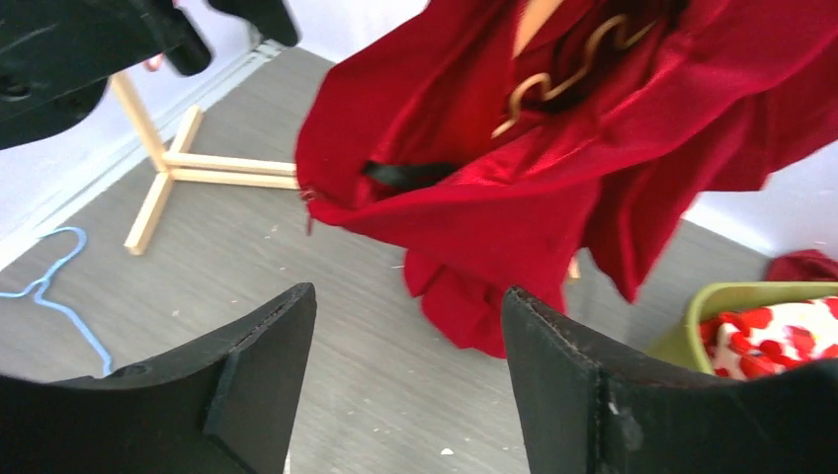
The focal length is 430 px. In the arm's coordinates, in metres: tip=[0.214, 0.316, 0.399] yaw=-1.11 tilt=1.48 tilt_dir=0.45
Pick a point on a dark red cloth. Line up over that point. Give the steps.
Dark red cloth: pixel (708, 108)
Spot straight below the gripper: (379, 460)
Error right in the picture ≈ 0.103 m
Error up in the picture ≈ 0.054 m
Picture right, in the arm's axes = (cos(yaw), sin(yaw)) = (cos(-1.11), sin(-1.11)) = (0.445, -0.896)
Picture up, in the arm's axes = (-sin(yaw), cos(yaw)) = (0.896, 0.445)
Move = error right × picture right + error up × picture up = 0.103 × (0.445, -0.896) + 0.054 × (0.896, 0.445) = (0.094, -0.068) m
Target = tip + move = (0.214, 0.316) + (0.094, -0.068) = (0.308, 0.248) m
Length of the move = √(0.094² + (-0.068)²) = 0.116 m
Lined up already (within 0.02 m)? 0.116 ≥ 0.02, so no
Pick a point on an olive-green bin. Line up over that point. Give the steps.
Olive-green bin: pixel (722, 296)
Spot straight below the gripper: (379, 460)
Error right in the picture ≈ 0.355 m
Error up in the picture ≈ 0.139 m
Picture right, in the arm's axes = (cos(yaw), sin(yaw)) = (cos(-1.11), sin(-1.11)) = (0.445, -0.896)
Picture up, in the arm's axes = (-sin(yaw), cos(yaw)) = (0.896, 0.445)
Move = error right × picture right + error up × picture up = 0.355 × (0.445, -0.896) + 0.139 × (0.896, 0.445) = (0.283, -0.256) m
Target = tip + move = (0.214, 0.316) + (0.283, -0.256) = (0.497, 0.060) m
Length of the move = √(0.283² + (-0.256)²) = 0.382 m
Lined up already (within 0.02 m)? 0.382 ≥ 0.02, so no
